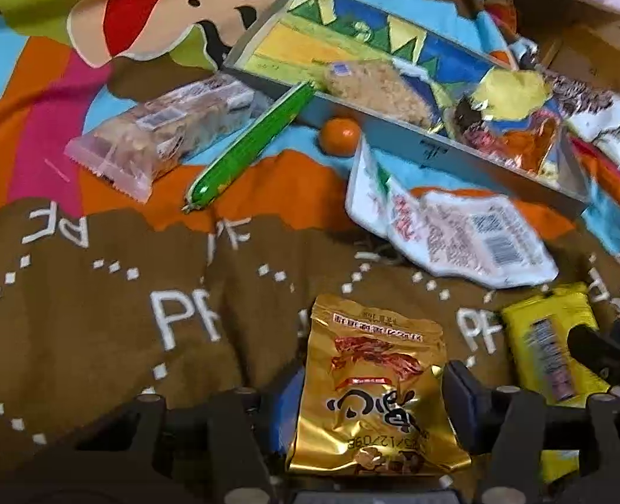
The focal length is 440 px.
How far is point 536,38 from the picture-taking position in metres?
0.749

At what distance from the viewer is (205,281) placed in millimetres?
186

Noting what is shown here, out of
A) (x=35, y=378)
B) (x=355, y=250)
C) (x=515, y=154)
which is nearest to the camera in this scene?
(x=35, y=378)

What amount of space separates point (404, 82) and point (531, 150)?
0.142 m

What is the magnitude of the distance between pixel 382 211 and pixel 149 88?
0.194 meters

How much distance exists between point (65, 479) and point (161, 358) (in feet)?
0.257

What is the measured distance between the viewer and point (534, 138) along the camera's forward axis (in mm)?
389

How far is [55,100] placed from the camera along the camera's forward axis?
0.224 m

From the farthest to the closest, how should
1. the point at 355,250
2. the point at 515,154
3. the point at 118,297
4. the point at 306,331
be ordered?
1. the point at 515,154
2. the point at 355,250
3. the point at 306,331
4. the point at 118,297

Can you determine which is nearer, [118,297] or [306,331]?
[118,297]

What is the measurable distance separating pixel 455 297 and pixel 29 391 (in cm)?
21.3

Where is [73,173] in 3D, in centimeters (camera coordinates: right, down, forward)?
(-12.5, -4.1, 20.3)

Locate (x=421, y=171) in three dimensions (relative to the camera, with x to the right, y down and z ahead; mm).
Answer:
(91, -67, 347)

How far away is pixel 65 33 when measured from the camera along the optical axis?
0.912 feet

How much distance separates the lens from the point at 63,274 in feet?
0.475

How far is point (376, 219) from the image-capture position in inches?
9.11

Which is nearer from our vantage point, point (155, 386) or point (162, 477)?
point (162, 477)

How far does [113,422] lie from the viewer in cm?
8.4

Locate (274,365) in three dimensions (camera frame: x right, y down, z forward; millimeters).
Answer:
(-14, 42, 160)

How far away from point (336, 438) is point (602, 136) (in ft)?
1.774

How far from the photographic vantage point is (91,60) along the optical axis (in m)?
0.277
